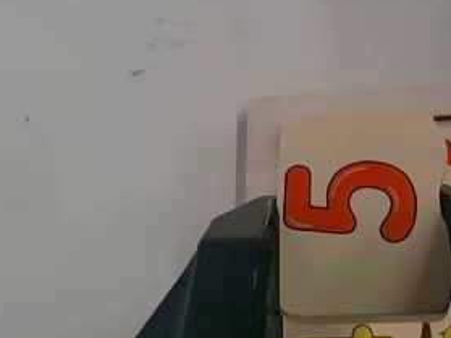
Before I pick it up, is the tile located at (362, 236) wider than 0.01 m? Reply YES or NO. YES.
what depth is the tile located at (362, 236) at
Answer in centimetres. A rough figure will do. 10 cm.
